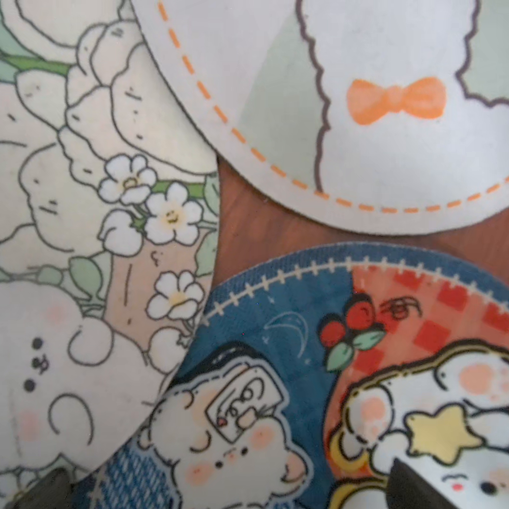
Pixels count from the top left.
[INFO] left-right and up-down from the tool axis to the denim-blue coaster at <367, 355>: 4.4cm right, 2.3cm up
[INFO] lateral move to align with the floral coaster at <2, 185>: 6.4cm left
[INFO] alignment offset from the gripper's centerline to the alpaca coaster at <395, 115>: 5.4cm right, 8.9cm up
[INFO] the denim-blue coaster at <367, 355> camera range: 10.5cm
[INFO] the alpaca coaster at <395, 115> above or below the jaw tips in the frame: above
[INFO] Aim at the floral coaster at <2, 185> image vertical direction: up
